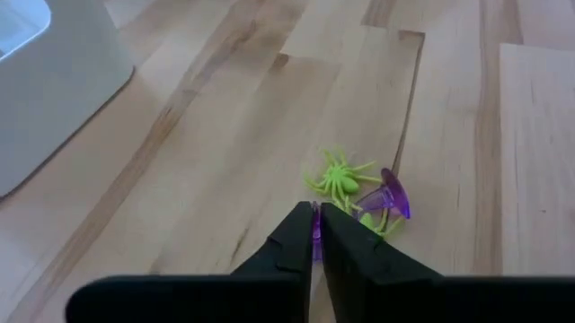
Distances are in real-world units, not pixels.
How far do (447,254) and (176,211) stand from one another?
0.12 metres

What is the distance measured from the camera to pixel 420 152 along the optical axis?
139 mm

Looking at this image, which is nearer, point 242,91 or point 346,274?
point 346,274

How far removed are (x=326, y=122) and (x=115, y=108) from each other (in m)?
0.13

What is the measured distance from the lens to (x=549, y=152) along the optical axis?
0.13 metres

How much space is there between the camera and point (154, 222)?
0.428 ft

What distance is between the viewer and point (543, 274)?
0.11 m

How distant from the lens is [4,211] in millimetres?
141

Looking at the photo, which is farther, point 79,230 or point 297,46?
point 297,46

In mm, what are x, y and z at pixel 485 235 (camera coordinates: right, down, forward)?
(78, 28, 115)

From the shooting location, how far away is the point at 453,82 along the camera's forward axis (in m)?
0.16

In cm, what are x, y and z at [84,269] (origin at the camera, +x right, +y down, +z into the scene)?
(-8.7, 4.4, 12.1)

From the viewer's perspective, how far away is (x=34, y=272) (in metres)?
0.12

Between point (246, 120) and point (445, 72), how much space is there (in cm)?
11.8

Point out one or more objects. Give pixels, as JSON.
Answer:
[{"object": "purple trinket", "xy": [315, 235]}]

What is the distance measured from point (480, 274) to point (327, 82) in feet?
0.39

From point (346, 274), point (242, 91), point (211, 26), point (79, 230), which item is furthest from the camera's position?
point (211, 26)

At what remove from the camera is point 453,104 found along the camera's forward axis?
15.4cm
